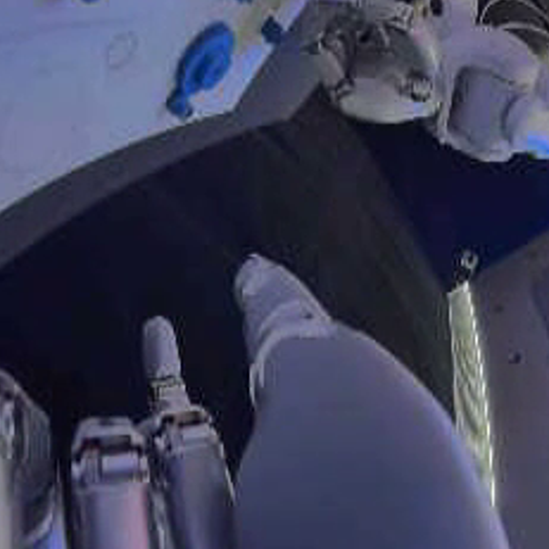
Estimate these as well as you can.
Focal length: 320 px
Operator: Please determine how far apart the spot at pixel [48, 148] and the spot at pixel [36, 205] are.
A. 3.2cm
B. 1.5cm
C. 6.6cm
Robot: C. 6.6cm
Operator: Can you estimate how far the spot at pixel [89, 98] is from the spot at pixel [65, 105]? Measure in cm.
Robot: 2.1cm
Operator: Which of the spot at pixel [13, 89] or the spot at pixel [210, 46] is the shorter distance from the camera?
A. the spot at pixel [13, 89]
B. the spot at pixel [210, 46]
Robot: A. the spot at pixel [13, 89]
